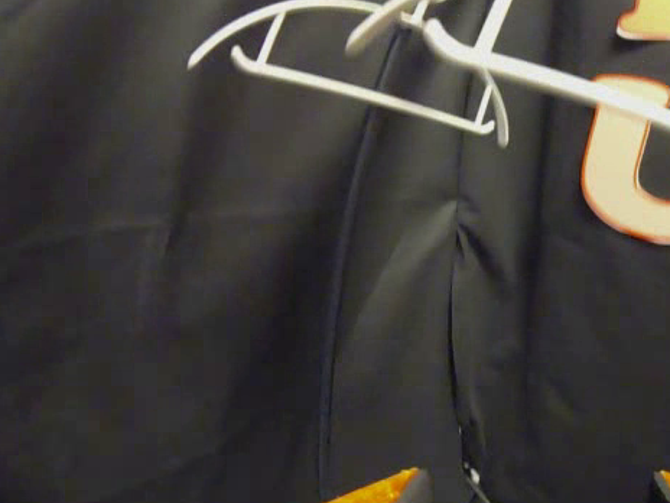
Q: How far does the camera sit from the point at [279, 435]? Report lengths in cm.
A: 75.3
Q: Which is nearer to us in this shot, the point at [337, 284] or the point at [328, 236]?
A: point at [337, 284]
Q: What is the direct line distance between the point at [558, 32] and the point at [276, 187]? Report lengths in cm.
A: 61.9
